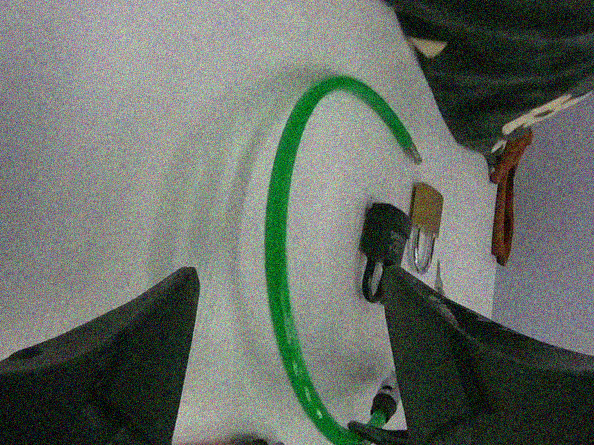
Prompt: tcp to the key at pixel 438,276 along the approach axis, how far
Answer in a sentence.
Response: That'd be 200 mm.

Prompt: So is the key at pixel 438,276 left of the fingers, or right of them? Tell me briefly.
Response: Going by the photo, right.

